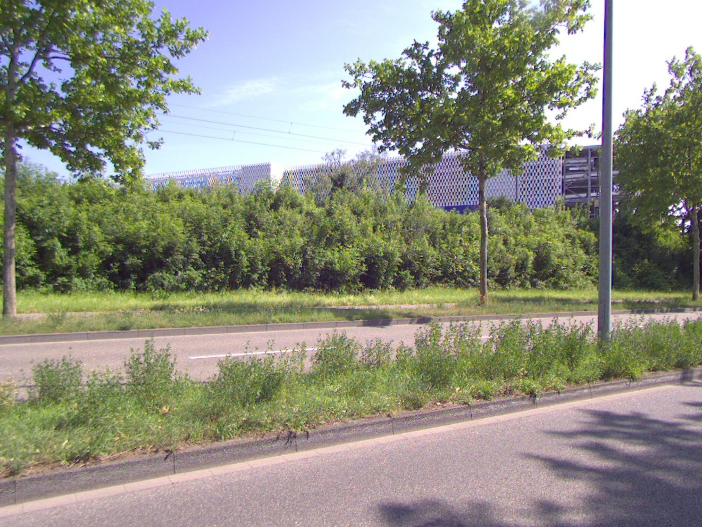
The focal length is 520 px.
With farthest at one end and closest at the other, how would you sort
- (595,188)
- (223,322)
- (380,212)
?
(380,212) > (223,322) > (595,188)

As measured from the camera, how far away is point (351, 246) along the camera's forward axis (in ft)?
92.9

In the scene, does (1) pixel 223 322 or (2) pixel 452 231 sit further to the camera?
(2) pixel 452 231

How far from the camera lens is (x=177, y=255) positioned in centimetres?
2425

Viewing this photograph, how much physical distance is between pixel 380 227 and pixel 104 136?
64.8ft

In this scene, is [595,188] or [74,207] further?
[74,207]

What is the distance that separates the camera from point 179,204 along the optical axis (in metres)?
29.2

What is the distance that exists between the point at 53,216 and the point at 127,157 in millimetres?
11744

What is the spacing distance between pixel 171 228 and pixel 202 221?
167 centimetres

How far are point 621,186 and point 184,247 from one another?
2219 centimetres

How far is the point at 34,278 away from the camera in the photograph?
2153 centimetres

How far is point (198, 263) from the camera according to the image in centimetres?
2513

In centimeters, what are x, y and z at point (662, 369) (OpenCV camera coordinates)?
(435, 142, 746)

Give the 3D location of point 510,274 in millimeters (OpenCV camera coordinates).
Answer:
(10755, 715, 35913)

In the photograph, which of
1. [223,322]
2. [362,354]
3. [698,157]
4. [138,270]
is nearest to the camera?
[362,354]

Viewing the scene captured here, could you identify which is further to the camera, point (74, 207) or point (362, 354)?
point (74, 207)

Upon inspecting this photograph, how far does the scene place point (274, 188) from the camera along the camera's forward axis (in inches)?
1329

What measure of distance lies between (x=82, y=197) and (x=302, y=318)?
61.9ft

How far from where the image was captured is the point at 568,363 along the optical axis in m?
7.05

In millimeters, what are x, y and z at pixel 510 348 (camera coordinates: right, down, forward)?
(2030, 1039, 6748)

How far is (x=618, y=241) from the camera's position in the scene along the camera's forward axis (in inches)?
1914

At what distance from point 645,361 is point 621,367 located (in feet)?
2.25

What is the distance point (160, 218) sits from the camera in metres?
24.5
